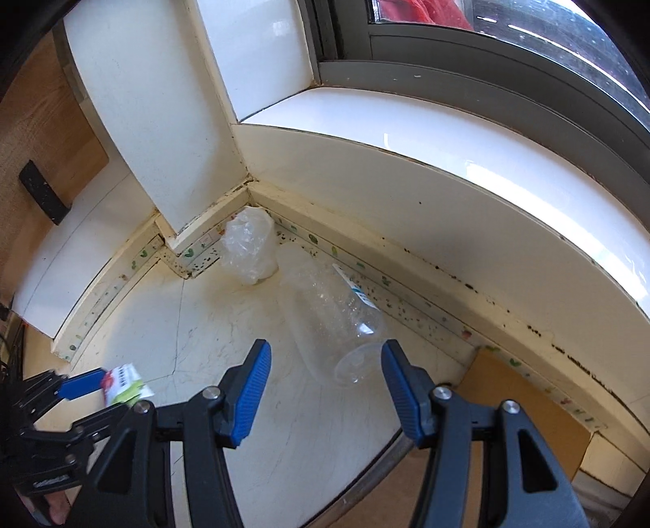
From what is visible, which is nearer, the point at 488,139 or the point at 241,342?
the point at 488,139

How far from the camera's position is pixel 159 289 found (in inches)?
9.44

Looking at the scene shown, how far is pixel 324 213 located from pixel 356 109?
90mm

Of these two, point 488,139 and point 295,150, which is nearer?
point 488,139

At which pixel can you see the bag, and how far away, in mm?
(249,250), 184 mm

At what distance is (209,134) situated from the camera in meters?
0.186

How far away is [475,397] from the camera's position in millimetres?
136

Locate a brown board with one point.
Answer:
[524,402]

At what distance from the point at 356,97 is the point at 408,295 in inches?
6.93

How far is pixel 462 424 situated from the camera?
5.9cm

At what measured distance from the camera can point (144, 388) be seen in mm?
178

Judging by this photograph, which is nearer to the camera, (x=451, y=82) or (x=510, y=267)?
(x=510, y=267)

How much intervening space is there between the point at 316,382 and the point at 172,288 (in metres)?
0.186

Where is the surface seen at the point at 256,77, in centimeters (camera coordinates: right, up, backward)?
(-6.5, 19.0, -17.2)

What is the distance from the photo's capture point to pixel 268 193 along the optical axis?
22.9cm

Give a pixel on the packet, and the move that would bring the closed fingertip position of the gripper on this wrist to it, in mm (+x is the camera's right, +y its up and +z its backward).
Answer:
(126, 384), offset (-211, -74, -52)

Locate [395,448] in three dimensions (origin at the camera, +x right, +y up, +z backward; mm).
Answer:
(46, -113, -133)

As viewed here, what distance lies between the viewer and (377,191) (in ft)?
0.477

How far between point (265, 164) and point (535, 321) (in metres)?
0.247

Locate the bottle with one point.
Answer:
[345, 321]

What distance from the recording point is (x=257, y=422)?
6.19 inches
